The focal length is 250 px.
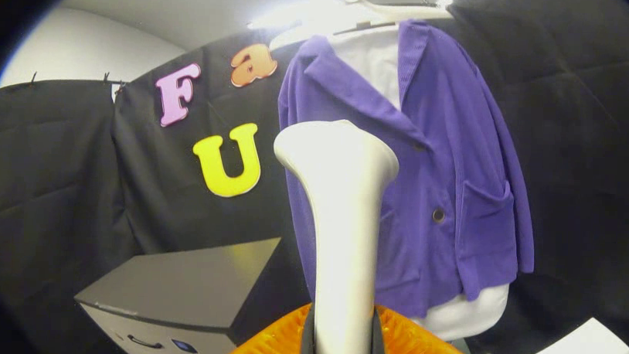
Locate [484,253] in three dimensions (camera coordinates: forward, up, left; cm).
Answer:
(32.8, -13.9, -27.7)

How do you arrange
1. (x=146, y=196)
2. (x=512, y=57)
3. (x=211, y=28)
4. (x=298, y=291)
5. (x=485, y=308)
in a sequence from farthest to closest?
(x=211, y=28), (x=146, y=196), (x=512, y=57), (x=298, y=291), (x=485, y=308)

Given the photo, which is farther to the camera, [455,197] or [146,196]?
[146,196]

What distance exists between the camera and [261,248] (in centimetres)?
47.9

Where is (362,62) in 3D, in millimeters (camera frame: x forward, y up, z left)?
(389, 228, -77)

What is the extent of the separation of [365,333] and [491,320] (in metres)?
0.448

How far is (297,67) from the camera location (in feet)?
1.349

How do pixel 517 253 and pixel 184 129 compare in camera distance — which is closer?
pixel 517 253

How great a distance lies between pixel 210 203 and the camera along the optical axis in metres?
1.014

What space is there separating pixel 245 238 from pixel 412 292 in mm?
796

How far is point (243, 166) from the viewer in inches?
39.89

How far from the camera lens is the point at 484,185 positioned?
1.077 feet

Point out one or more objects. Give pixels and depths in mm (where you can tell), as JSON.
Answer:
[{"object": "purple corduroy jacket", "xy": [457, 165], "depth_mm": 338}, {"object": "black quilted cloth walls", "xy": [596, 141]}, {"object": "white plastic hanger", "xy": [379, 8]}]

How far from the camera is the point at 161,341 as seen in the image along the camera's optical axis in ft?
0.859

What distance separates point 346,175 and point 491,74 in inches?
39.01

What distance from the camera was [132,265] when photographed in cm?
53.2

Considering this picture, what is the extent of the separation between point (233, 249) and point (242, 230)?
1.724 feet

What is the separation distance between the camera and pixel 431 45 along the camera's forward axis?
1.121 feet
